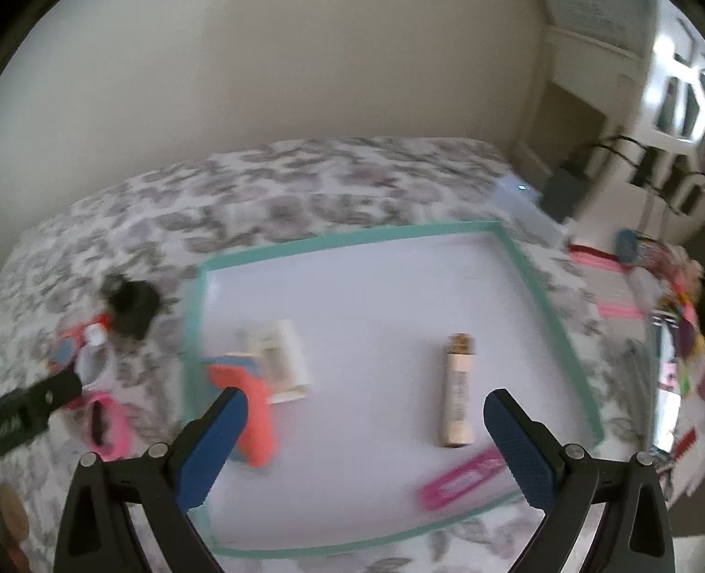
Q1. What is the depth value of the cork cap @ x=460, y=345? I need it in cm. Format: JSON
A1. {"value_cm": 19.4}

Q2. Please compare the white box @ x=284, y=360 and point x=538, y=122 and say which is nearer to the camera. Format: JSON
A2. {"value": "white box @ x=284, y=360"}

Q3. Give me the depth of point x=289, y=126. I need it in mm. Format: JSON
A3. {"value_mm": 443}

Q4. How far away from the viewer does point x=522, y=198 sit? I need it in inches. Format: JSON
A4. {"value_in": 11.8}

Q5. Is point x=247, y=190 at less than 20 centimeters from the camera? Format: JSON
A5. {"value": false}

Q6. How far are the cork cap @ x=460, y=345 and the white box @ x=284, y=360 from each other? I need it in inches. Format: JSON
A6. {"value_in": 4.8}

